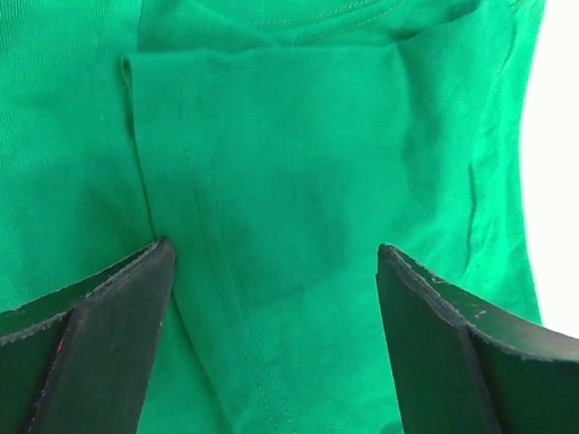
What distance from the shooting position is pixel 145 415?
160 millimetres

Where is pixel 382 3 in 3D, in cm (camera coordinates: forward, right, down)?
(18.3, 4.0, -9.0)

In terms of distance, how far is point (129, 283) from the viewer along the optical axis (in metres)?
0.112

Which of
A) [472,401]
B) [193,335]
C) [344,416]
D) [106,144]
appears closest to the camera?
[472,401]

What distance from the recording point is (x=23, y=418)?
0.070 m

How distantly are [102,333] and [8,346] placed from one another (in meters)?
0.033

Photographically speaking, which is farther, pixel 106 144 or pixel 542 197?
pixel 542 197

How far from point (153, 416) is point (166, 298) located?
0.049 meters

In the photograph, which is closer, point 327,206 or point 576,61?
point 327,206

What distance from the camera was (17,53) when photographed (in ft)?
0.417

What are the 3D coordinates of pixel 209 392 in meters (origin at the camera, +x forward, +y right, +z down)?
(0.172, -0.031, 0.067)

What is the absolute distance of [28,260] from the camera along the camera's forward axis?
0.455ft

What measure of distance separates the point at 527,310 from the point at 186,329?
194 mm

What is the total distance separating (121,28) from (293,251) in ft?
0.327

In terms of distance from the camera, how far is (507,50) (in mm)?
214

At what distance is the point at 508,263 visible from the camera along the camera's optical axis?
242 millimetres

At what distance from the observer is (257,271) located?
0.171 metres

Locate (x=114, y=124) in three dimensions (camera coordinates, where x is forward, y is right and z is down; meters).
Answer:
(0.144, -0.057, -0.030)

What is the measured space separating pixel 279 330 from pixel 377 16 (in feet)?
0.447

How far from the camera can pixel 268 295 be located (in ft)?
0.571

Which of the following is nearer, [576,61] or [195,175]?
[195,175]

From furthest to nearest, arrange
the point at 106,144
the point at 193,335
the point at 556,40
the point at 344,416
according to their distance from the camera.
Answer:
1. the point at 556,40
2. the point at 344,416
3. the point at 193,335
4. the point at 106,144
